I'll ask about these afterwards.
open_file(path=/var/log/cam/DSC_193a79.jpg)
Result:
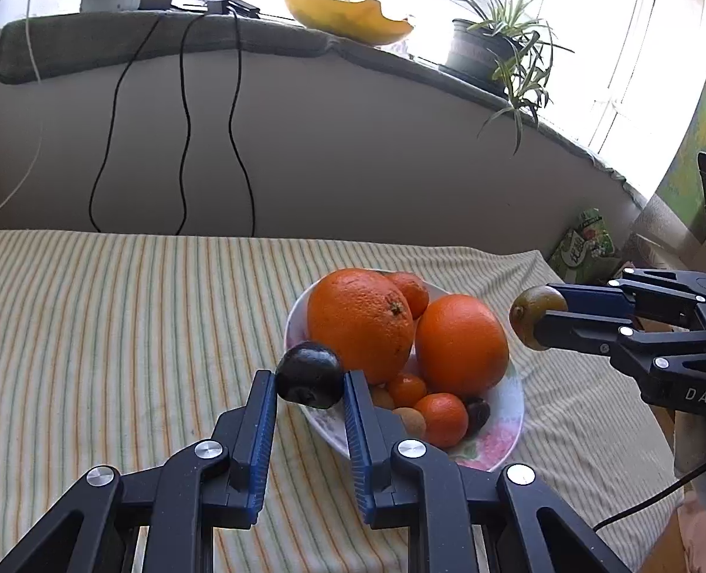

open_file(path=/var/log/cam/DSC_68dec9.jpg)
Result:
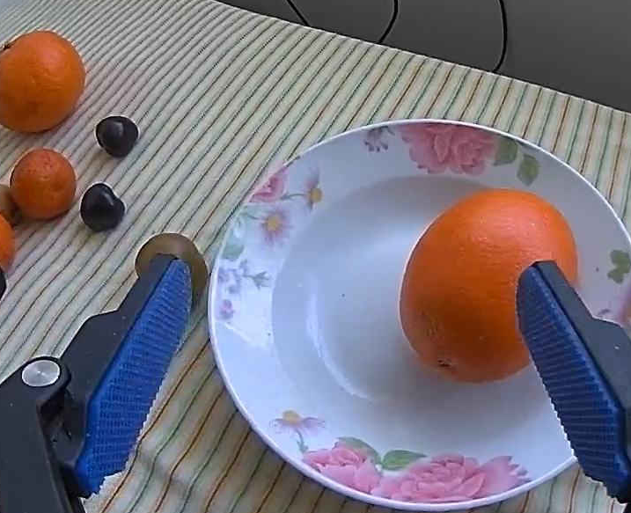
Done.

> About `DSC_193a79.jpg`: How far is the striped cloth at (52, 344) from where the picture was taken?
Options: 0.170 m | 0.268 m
0.170 m
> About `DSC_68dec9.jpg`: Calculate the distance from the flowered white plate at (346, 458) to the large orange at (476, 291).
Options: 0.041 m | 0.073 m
0.073 m
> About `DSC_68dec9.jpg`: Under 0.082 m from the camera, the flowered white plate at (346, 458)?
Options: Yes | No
No
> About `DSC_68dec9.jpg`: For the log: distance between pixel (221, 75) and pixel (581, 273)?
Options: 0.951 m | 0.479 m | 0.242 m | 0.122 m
0.242 m
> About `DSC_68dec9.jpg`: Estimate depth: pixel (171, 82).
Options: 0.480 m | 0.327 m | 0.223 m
0.327 m
